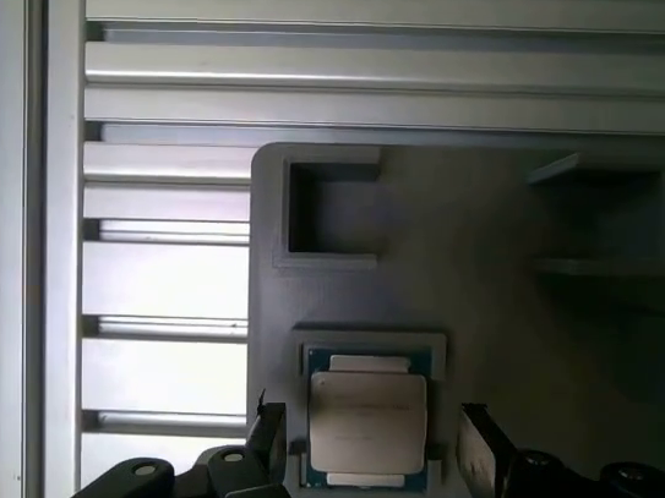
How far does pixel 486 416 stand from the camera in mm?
136

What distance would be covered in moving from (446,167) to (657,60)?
95mm

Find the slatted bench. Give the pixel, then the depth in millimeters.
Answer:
(163, 376), 197 millimeters

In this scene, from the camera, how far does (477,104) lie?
0.638 feet

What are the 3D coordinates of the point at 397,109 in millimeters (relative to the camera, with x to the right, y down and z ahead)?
(26, -55, 195)

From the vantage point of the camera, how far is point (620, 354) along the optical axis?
0.184 metres

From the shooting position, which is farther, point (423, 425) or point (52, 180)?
point (52, 180)

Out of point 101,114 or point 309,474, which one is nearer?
point 309,474

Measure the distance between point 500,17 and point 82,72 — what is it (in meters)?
0.169

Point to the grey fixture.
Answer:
(494, 278)

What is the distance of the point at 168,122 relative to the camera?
0.647 feet

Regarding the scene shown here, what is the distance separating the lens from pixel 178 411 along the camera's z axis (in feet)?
0.643

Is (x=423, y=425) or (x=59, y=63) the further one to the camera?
(x=59, y=63)

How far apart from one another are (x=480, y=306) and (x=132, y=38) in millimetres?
176

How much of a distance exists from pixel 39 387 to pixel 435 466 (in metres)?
0.164

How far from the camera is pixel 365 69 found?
0.640 feet

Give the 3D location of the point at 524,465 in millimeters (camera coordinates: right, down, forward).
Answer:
(43, 48, 104)

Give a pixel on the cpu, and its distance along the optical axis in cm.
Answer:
(368, 417), 17.2 cm

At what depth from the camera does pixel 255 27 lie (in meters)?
0.197

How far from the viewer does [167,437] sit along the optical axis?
0.197 metres
